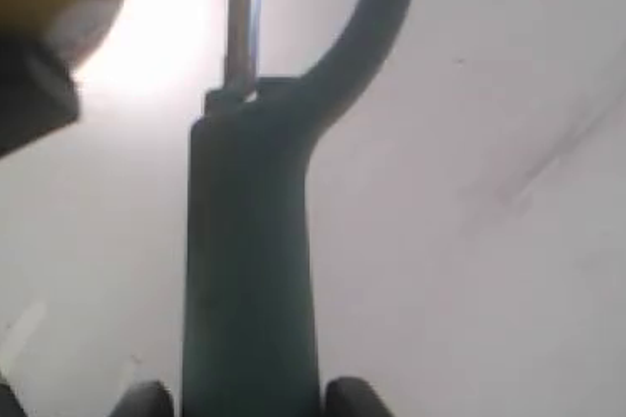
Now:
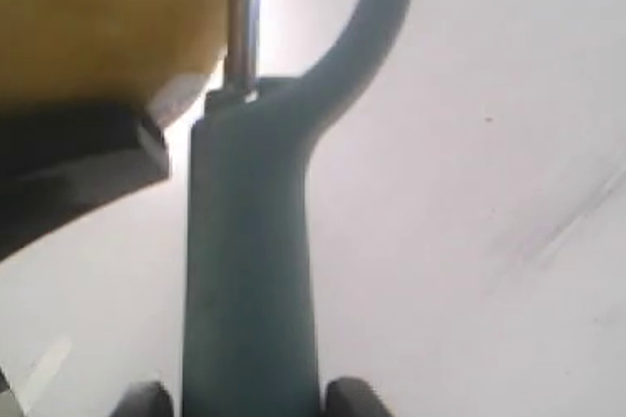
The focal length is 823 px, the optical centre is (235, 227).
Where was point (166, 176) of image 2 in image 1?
[74, 118]
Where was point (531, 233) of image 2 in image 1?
[505, 178]
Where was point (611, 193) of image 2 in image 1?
[588, 134]
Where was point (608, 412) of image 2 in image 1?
[582, 360]
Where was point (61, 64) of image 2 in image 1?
out of view
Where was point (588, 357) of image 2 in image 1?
[562, 304]
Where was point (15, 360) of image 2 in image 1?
out of view
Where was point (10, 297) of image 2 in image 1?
out of view
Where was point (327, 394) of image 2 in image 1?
on the gripper
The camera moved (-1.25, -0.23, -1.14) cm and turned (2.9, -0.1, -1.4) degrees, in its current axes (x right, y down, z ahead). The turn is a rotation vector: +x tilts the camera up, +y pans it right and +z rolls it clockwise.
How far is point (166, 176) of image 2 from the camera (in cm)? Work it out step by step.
Match in image 1: (74, 118)
Lens distortion: small
Corrected for the turn = (74, 118) rotated by (-2.9, 0.1, 1.4) degrees = (79, 156)
Shift in x = 79 - 166 = -87 px
Pixels from centre = 79 - 235 = -156 px
Depth = (focal length · move right - pixels from centre · move ahead) / shift = (823 · (-1.25) - (-156) · (-1.14)) / (-87) = (-1028.75 - 177.84) / (-87) = -1206.59 / (-87) = 13.9 cm
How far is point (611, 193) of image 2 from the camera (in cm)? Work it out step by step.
Match in image 1: (588, 134)
Lens distortion: small
Corrected for the turn = (588, 134) rotated by (-2.9, 0.1, 1.4) degrees = (590, 185)
Shift in x = 590 - 611 = -21 px
Pixels from centre = 590 - 235 = 355 px
Depth = (focal length · move right - pixels from centre · move ahead) / shift = (823 · (-1.25) - 355 · (-1.14)) / (-21) = (-1028.75 - (-404.7)) / (-21) = -624.05 / (-21) = 29.7 cm
